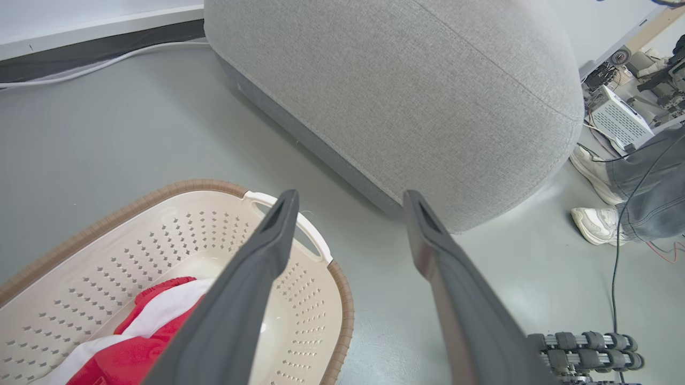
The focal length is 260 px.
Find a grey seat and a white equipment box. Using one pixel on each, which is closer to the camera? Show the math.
Grey seat: at (401, 96), depth ~ 28.1 cm
White equipment box: at (620, 121), depth ~ 110.5 cm
Compare the depths: 28.1 < 110.5
Answer: grey seat
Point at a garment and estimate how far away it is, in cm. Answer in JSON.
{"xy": [134, 352], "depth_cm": 19.7}
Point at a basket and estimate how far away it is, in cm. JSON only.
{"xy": [186, 186], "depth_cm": 22.9}
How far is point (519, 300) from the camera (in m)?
0.482
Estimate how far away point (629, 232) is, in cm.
62.3
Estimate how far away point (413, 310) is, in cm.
39.4
